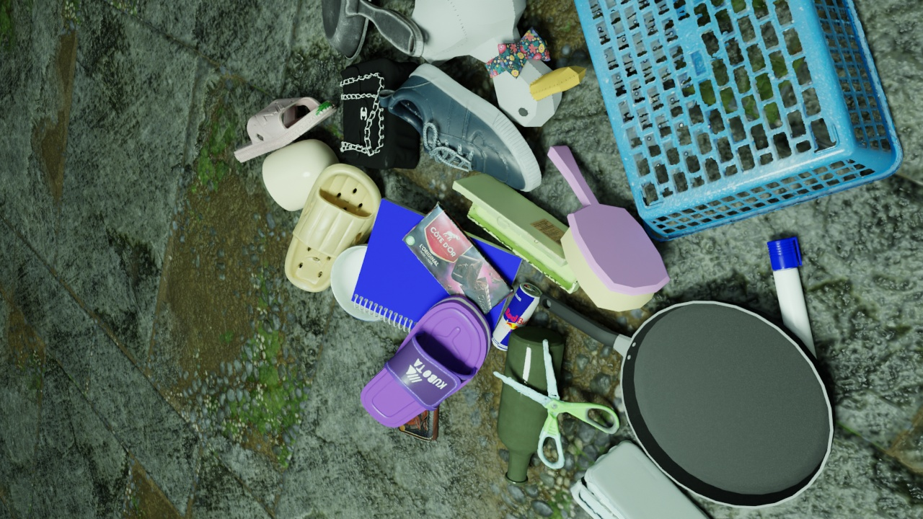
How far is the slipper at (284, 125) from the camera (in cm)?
107.4
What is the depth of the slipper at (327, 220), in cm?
102.3
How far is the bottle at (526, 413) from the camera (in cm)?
85.8
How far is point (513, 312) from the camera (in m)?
0.86
